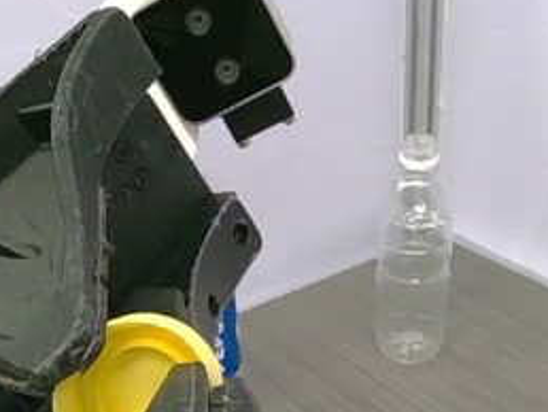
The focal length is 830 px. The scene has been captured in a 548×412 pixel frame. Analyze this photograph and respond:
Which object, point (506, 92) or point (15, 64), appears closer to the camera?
point (15, 64)

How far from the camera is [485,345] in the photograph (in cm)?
77.9

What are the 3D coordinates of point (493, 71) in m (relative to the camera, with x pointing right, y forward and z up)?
(0.231, 0.915, 0.141)

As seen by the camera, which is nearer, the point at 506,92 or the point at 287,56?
the point at 287,56

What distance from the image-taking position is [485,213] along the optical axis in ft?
3.199

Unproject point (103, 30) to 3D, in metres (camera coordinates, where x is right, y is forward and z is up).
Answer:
(-0.044, 0.217, 0.045)

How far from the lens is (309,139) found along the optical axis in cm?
92.6

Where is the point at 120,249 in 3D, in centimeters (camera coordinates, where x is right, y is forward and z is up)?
(-4.4, 23.2, -1.2)

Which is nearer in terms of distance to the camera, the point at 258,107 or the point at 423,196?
the point at 258,107

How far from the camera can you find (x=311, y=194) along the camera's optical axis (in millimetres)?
954

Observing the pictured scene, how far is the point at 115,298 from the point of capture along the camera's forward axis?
0.222 meters

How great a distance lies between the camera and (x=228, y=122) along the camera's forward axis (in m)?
0.281

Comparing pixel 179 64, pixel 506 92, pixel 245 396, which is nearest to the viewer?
pixel 245 396

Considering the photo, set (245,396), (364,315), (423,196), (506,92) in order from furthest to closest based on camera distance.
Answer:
1. (506,92)
2. (364,315)
3. (423,196)
4. (245,396)

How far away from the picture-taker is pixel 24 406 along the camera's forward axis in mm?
208

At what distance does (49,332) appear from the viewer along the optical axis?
142mm

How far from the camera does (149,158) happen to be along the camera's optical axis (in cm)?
24.1

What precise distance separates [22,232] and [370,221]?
2.824ft

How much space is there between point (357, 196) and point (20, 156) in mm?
805

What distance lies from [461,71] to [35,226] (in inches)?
32.72

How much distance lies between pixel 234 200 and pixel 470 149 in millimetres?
758

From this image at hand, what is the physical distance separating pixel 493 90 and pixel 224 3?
28.00 inches

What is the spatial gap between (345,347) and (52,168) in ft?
2.026
